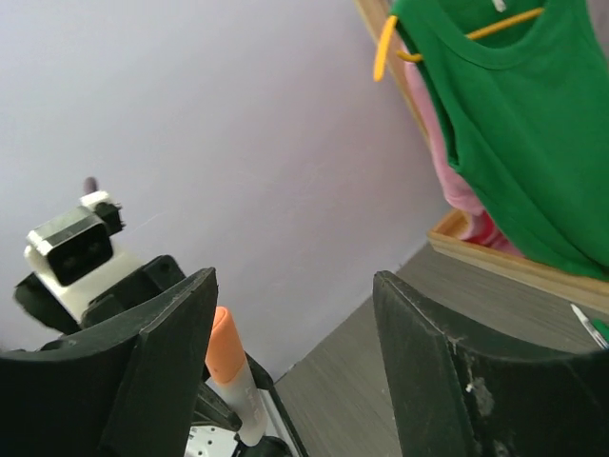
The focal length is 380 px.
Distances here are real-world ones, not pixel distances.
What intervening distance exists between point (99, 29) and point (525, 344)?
2.531ft

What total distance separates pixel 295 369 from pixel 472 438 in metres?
0.80

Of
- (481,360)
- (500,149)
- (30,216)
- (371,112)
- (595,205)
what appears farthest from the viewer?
(371,112)

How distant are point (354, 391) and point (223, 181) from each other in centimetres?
47.8

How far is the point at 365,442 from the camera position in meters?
0.59

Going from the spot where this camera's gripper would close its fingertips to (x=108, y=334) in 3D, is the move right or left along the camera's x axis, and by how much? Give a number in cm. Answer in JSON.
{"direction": "left", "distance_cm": 4.0}

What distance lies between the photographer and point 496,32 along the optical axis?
408 mm

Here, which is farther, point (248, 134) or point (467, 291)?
point (248, 134)

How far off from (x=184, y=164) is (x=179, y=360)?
675 mm

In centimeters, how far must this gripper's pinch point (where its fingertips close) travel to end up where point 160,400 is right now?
7.1

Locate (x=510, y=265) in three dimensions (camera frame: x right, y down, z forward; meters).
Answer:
(0.367, 0.056, 0.645)

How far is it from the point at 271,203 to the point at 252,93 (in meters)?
0.22

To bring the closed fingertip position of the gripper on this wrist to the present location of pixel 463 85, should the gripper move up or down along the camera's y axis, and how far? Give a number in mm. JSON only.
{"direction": "up", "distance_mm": 180}

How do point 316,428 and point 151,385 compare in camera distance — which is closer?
point 151,385

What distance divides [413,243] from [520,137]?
52.4 cm

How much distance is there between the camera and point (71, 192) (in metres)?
0.68

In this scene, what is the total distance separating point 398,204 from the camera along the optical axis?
901 millimetres

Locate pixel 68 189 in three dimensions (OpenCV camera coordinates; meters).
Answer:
(-0.421, -0.078, 0.674)

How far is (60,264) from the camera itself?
23.1 centimetres

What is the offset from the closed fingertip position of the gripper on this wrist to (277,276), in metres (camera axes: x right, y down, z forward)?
(-0.048, 0.081, 0.697)

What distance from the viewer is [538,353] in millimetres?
65

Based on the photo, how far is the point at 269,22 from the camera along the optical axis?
0.71 m

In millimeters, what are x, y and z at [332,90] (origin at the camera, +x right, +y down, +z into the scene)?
(70, -299, 786)

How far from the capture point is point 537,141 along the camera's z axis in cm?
44.1

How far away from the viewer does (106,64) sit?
0.65m

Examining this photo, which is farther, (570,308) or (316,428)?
(316,428)

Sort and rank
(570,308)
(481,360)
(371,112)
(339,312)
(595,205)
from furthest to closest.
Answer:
(339,312) → (371,112) → (570,308) → (595,205) → (481,360)
